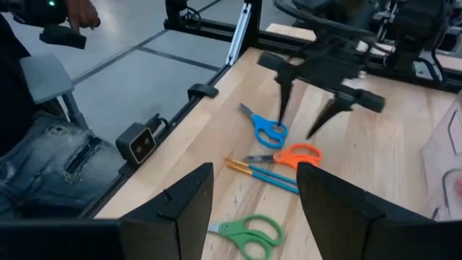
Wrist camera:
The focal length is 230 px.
In OpenGL-style texture coordinates with v = 0 at the bottom of the image, which has the greater v, the orange-handled scissors @ column 289, row 157 or the green-handled scissors @ column 233, row 230?
The orange-handled scissors
Should a hand pushing the blue scissors @ column 265, row 126 toward the gripper rest on its right side, camera's view?
Yes
